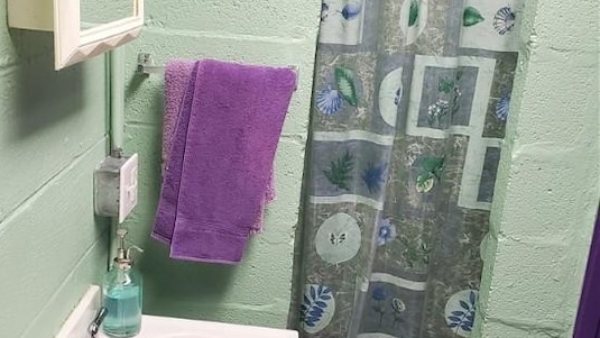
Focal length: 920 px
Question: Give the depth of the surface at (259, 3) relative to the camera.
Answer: 1.78 m

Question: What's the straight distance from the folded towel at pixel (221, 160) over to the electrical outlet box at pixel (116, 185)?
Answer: 0.22 m

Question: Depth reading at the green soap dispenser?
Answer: 1.70 m

